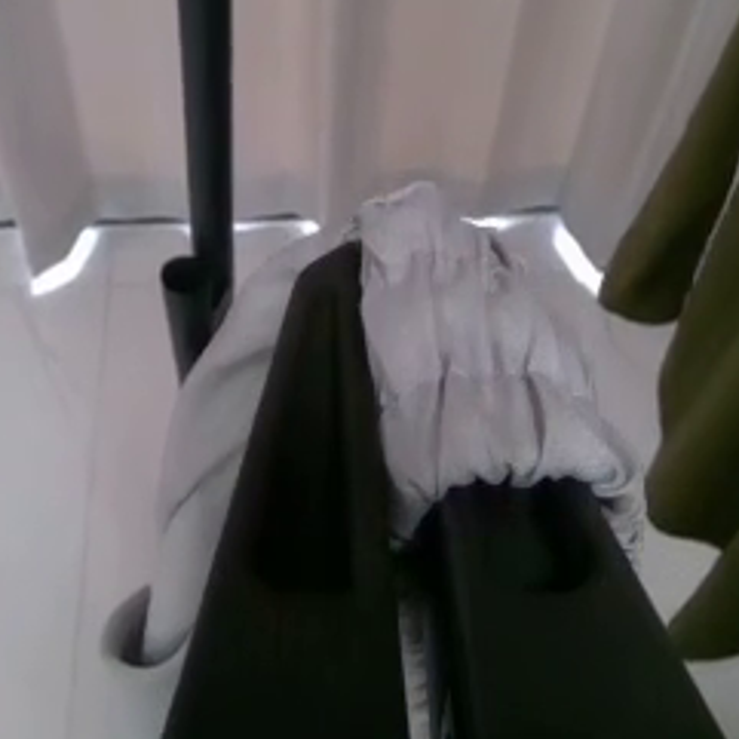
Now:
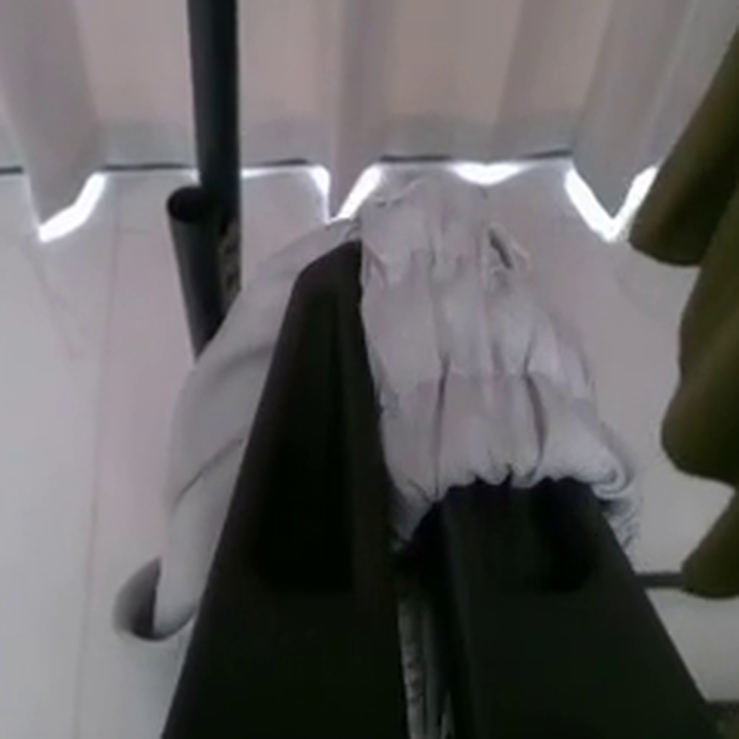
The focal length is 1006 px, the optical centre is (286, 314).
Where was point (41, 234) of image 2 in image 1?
[33, 288]
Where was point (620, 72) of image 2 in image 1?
[606, 128]
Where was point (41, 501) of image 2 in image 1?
[30, 557]
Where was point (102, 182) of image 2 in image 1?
[95, 236]
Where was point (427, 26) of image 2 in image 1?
[415, 83]
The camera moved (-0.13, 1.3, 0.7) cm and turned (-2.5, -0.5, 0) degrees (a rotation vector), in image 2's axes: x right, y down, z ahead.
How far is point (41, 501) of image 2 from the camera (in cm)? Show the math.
In image 1: (30, 557)
Lens distortion: small
Without the rotation = (30, 557) rotated by (2.5, 0.5, 0) degrees = (42, 511)
Parallax in y = 511 − 501 = 10 px
Pixels from centre = 511 − 314 = 197 px
Depth = (focal length × move down − pixels from centre × move ahead) / parallax = (1006 × 1.3 − 197 × 0.7) / 10 = (1307.8 − 137.9) / 10 = 1169.9 / 10 = 117.0 cm
